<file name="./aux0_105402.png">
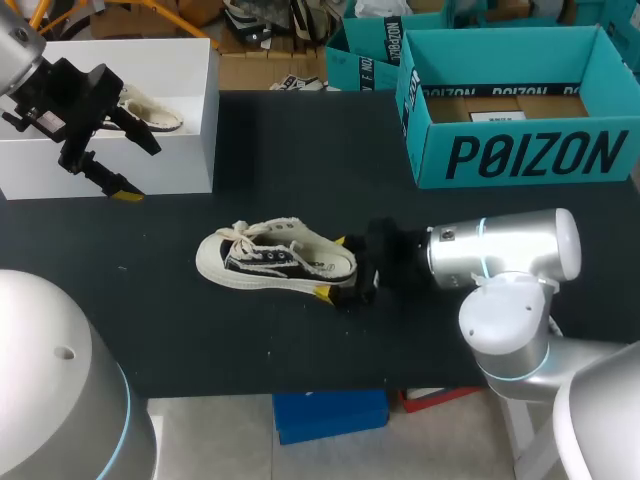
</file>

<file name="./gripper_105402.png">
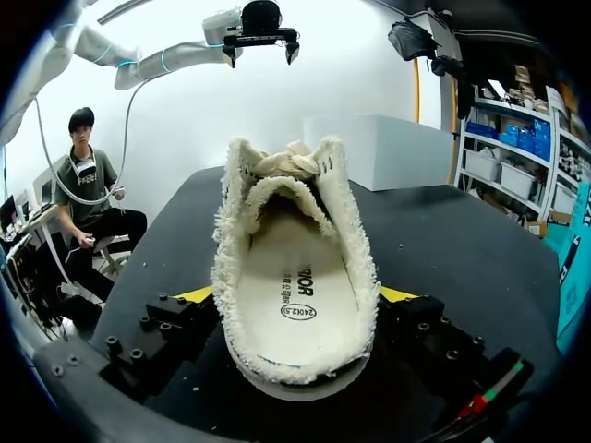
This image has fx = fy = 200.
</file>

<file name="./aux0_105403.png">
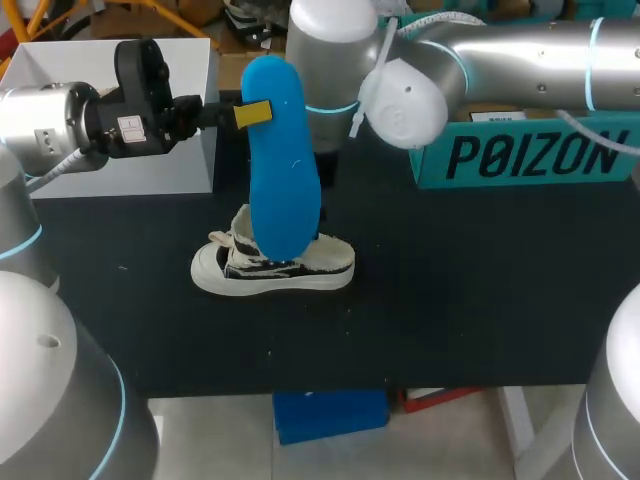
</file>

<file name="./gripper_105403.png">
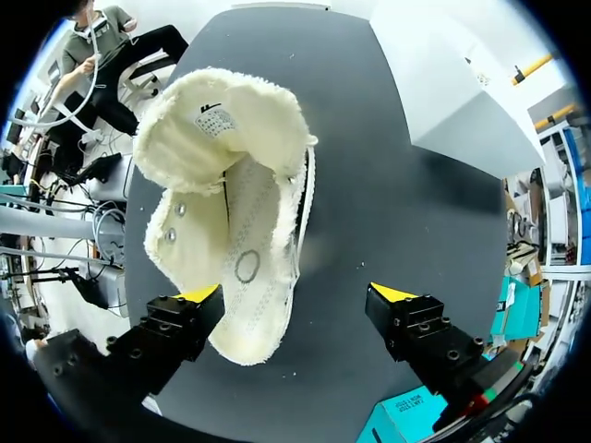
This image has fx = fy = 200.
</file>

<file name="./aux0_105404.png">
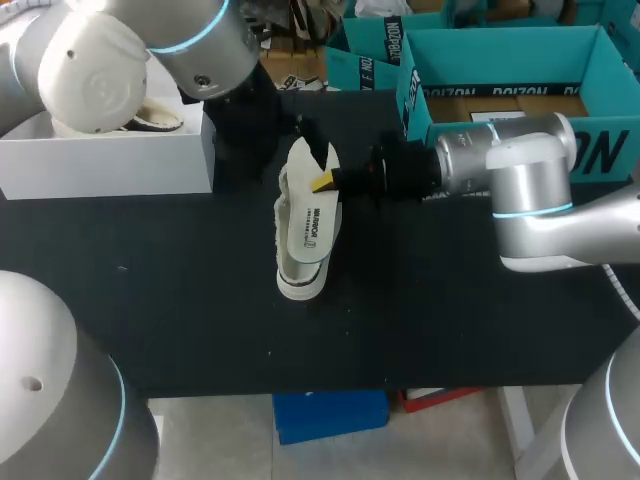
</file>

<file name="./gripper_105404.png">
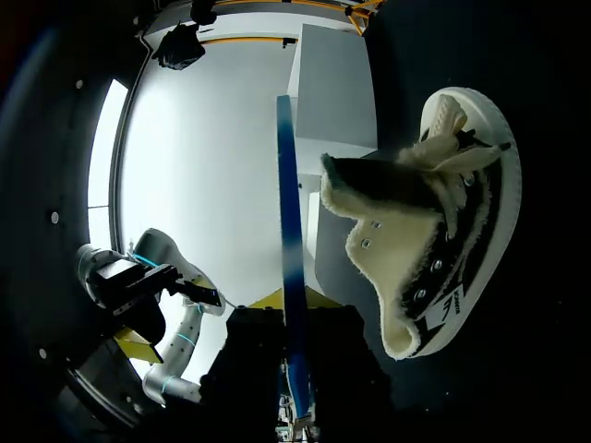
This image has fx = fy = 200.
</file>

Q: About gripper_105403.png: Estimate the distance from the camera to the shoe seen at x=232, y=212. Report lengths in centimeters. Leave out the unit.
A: 18.4
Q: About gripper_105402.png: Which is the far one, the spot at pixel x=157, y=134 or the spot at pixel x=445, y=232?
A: spot at pixel x=157, y=134
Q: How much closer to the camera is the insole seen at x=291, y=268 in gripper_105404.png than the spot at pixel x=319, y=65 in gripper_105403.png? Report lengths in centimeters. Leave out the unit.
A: 13.8
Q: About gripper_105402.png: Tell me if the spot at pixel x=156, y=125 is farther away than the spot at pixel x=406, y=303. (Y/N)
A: Y
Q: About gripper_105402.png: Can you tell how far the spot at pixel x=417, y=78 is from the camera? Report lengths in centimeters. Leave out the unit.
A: 90.2
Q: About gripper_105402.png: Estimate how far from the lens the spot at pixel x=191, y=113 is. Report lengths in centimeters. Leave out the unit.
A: 113.7
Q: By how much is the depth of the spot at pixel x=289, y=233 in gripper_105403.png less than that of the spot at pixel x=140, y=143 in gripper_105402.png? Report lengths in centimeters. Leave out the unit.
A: 100.2
